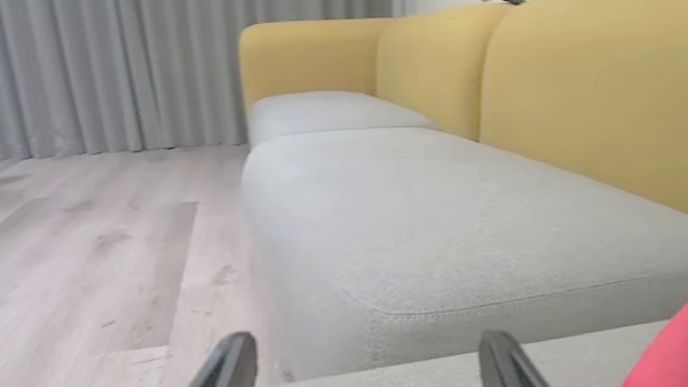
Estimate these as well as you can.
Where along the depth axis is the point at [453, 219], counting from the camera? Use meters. 0.71m
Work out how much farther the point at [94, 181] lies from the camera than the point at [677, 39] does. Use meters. 1.85m
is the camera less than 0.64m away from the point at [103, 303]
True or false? false
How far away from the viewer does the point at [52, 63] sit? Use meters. 3.35m
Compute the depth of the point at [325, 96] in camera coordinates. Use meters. 2.47m
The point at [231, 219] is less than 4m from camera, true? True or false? true
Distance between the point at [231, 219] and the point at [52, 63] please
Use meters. 1.99m
